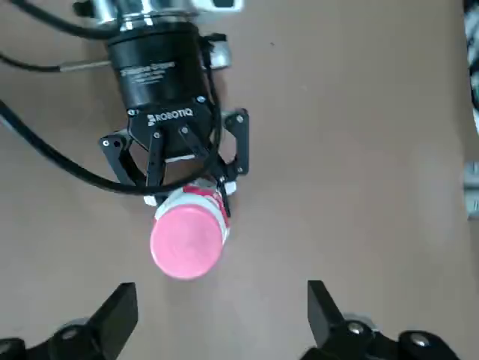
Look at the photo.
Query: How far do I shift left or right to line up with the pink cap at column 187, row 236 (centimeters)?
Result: left by 2.3 cm
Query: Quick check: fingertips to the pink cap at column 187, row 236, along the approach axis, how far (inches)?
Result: around 0.8 in
